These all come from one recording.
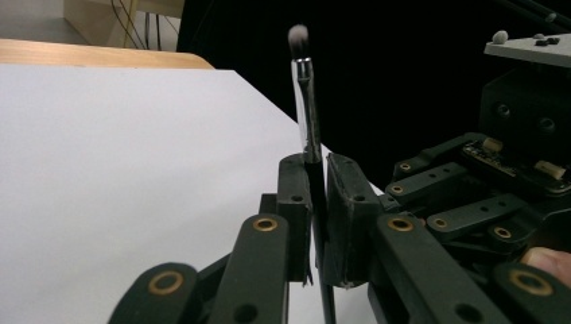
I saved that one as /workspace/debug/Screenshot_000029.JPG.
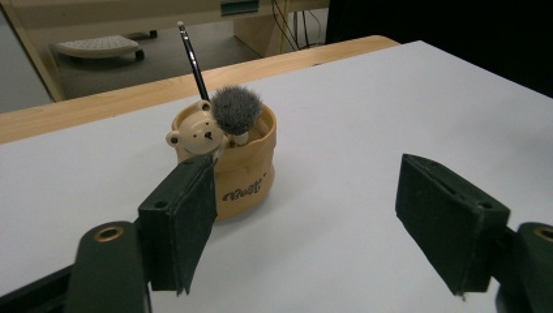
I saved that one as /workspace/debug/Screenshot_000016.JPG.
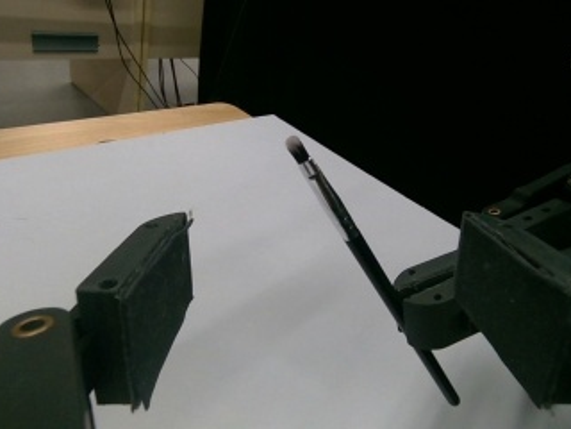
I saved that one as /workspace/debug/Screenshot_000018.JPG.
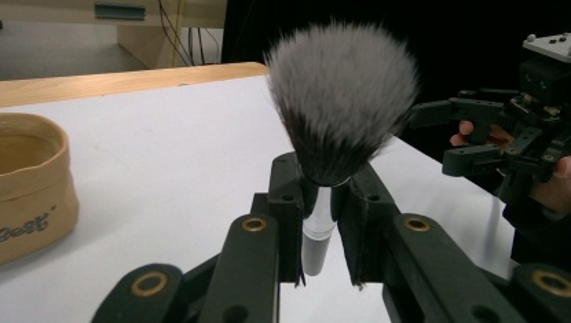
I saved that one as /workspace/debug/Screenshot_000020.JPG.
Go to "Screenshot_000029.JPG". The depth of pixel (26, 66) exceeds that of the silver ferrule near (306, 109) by 0.224 m.
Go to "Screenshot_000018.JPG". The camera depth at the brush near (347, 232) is 0.123 m.
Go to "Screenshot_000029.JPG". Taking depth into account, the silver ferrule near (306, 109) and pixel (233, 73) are 0.508 m apart.
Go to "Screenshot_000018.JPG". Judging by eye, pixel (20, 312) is 0.242 m from the camera.
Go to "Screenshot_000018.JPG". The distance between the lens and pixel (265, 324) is 0.284 m.
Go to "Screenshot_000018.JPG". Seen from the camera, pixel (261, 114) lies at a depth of 1.480 m.
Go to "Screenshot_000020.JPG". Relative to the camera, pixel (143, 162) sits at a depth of 0.315 m.
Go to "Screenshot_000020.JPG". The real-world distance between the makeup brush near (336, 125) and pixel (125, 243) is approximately 0.234 m.
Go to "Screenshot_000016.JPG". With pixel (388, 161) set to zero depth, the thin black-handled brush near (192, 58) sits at -0.095 m.
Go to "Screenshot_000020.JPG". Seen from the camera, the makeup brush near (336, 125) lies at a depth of 0.066 m.
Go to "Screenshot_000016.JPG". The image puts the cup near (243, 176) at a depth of 0.210 m.
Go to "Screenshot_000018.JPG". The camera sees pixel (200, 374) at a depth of 0.240 m.
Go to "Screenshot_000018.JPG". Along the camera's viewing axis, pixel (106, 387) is 0.072 m out.
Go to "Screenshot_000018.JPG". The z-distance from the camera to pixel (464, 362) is 0.304 m.
